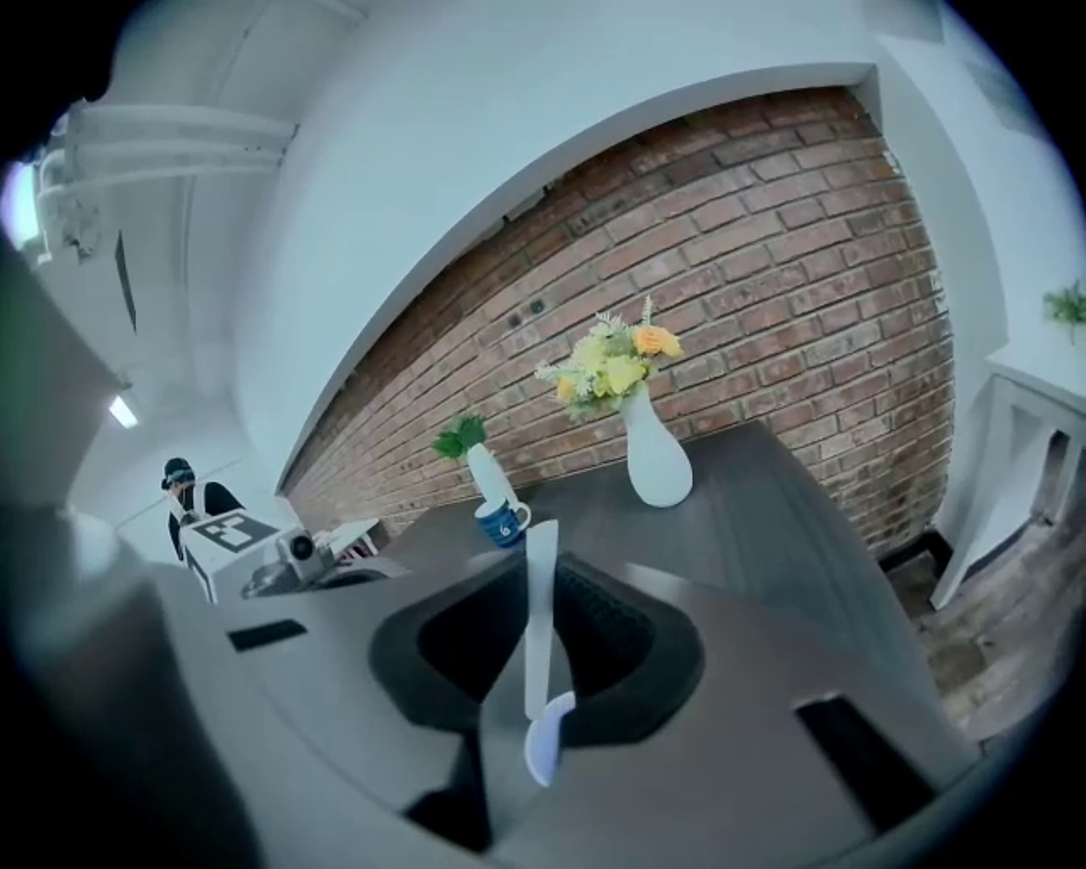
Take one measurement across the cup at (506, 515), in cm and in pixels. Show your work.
Real size ≈ 9.5 cm
Opposite edges: (487, 535), (519, 502)
Size in the image = √((519 − 487)² + (535 − 502)²) = 46 px
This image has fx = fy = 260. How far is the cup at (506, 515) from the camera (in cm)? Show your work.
Distance from the camera = focal length × real size ÷ size in the image = 260 × 9.5 ÷ 46 = 53.7 cm
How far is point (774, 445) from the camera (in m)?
0.377
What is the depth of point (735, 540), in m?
0.268
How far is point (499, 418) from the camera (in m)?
0.756
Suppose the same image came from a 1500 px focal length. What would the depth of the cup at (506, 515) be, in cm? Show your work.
Distance from the camera = focal length × real size ÷ size in the image = 1500 × 9.5 ÷ 46 = 309.8 cm
